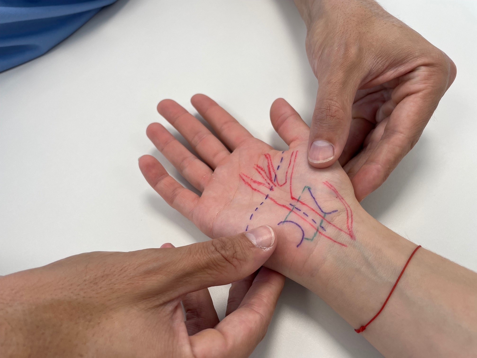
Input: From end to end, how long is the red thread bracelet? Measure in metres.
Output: 0.060 meters
